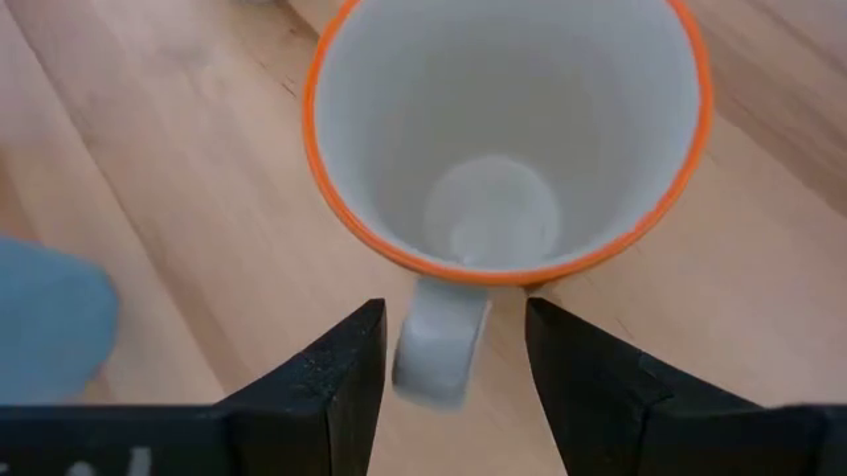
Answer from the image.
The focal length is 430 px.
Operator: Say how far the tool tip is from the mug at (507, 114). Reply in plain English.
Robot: The gap from the gripper tips to the mug at (507, 114) is around 0.060 metres.
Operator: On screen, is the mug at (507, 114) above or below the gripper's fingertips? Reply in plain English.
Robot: The mug at (507, 114) appears above the gripper's fingertips in the image.
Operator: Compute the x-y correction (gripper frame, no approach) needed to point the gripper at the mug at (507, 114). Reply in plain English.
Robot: The in-plane displacement from the gripper axis to the mug at (507, 114) amounts to 0.016 metres right and 0.046 metres up.
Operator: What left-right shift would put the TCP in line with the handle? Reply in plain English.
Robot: The lateral shift required before the jaws line up with the handle is 0.005 metres left.
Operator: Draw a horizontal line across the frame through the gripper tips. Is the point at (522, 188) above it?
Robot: Yes.
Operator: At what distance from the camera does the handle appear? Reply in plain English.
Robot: The camera depth at the handle is 0.092 metres.
